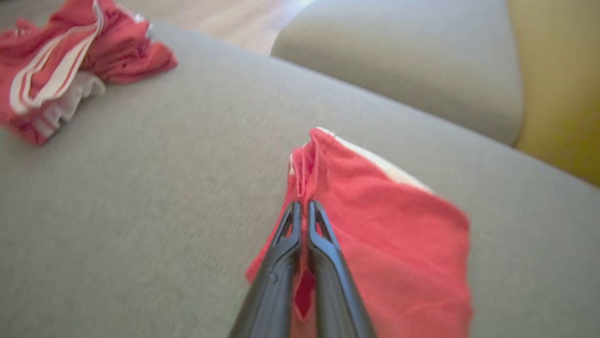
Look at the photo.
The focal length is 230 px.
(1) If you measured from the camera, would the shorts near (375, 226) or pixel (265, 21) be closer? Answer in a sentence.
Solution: In the comparison between the shorts near (375, 226) and pixel (265, 21), the closer to the camera is the shorts near (375, 226).
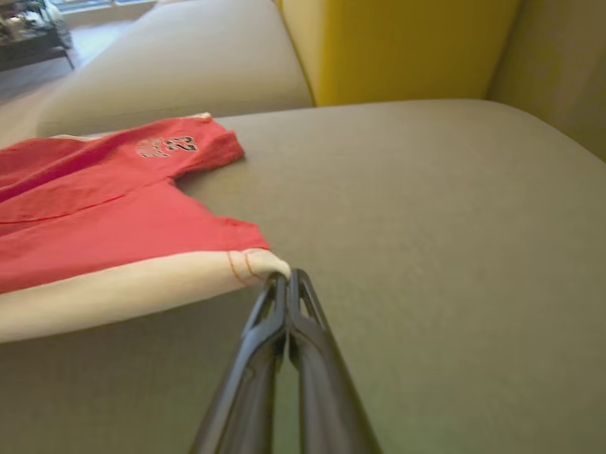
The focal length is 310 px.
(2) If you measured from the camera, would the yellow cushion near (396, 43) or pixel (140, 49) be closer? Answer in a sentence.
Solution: In the comparison between the yellow cushion near (396, 43) and pixel (140, 49), the closer to the camera is the yellow cushion near (396, 43).
